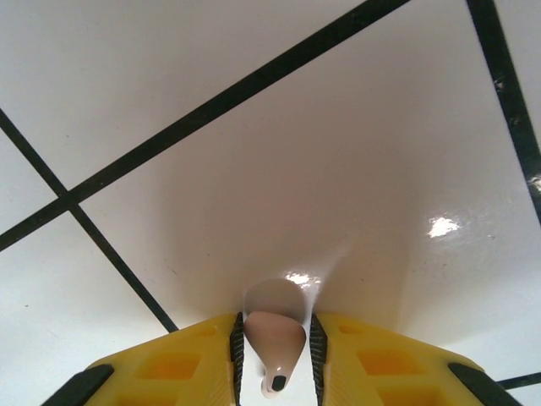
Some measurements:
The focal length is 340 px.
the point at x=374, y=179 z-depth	7.3 centimeters.
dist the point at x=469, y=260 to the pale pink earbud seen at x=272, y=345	5.4 centimeters.
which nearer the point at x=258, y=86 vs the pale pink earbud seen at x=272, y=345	The point at x=258, y=86.
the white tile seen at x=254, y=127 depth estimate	7.2 centimeters.
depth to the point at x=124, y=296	9.8 centimeters.
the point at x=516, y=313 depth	8.1 centimeters.
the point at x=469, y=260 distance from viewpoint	7.7 centimeters.
